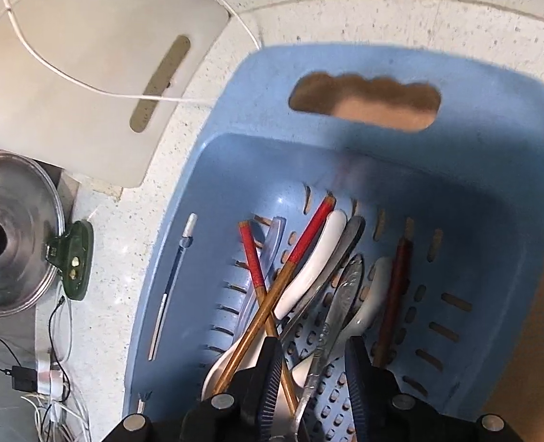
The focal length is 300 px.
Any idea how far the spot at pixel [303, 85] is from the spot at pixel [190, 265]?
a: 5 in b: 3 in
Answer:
a
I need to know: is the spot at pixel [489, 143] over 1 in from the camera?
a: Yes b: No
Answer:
a
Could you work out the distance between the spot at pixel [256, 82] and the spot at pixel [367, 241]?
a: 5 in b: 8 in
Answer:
a
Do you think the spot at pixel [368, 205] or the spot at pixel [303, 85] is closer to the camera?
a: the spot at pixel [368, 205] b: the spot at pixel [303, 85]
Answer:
b
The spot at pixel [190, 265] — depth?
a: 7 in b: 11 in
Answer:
a
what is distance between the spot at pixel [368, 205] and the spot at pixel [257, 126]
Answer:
3 in
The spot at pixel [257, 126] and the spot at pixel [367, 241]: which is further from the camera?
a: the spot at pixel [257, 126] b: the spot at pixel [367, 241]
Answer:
b
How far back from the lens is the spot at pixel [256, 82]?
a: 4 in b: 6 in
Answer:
b
